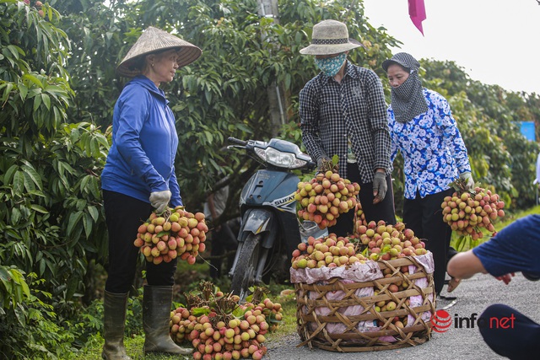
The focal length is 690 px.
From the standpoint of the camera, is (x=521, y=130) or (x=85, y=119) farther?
(x=521, y=130)

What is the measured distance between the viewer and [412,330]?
468cm

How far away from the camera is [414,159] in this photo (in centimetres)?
605

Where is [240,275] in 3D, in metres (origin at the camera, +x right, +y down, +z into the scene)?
(-0.24, 0.80, 5.76)

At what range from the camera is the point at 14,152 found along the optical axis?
203 inches

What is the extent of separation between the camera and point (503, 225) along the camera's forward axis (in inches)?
539

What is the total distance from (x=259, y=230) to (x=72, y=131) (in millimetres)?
1731

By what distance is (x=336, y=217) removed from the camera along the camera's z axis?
195 inches

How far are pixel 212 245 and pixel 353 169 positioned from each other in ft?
14.4

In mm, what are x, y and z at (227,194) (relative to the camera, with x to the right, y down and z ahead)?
(-583, 196, 9383)

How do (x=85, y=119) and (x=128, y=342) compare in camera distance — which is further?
(x=85, y=119)

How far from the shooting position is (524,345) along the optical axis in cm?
294

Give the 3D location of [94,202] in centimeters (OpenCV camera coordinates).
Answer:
(-140, 18, 544)

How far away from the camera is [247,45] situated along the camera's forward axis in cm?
782

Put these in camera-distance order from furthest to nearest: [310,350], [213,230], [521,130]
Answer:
[521,130], [213,230], [310,350]

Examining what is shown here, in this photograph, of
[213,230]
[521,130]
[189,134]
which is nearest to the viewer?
[189,134]

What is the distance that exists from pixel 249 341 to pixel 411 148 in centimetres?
238

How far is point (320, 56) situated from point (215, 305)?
2.08 meters

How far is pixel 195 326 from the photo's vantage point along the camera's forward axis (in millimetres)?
4863

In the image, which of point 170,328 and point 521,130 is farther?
point 521,130

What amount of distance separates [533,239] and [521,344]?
54cm

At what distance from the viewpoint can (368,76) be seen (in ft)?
17.8

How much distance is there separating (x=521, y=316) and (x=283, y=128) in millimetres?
4598
